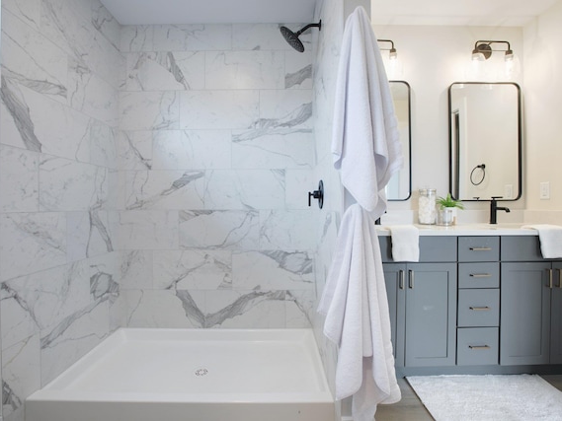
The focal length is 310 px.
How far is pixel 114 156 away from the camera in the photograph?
2.18m

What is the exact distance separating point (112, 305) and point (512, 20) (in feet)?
11.8

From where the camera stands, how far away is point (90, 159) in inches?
75.3

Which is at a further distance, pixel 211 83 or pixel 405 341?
pixel 211 83

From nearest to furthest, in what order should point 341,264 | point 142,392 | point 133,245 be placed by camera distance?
1. point 341,264
2. point 142,392
3. point 133,245

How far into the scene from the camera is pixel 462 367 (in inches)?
78.9

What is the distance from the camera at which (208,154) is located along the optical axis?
2230mm

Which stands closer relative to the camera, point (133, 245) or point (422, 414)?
point (422, 414)

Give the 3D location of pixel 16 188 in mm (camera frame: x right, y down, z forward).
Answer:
(-1177, -97, 1378)

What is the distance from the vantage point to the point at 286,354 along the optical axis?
2.03 metres

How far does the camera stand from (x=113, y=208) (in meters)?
2.17

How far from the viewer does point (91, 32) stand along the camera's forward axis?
75.7 inches

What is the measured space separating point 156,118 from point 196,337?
5.21ft

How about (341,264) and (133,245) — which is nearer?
(341,264)

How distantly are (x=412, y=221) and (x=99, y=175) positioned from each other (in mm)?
2234

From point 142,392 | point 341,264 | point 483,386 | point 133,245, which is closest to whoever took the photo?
point 341,264

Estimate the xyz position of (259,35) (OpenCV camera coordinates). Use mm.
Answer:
(-156, -1264, 2236)

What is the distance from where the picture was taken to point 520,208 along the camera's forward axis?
2.45 m

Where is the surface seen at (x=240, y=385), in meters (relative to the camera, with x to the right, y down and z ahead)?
(-0.22, 0.95, 1.69)

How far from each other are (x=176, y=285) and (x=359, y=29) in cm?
193

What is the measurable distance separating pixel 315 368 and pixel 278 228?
3.03ft

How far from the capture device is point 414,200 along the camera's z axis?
2.42 metres

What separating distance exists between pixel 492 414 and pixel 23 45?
291 cm
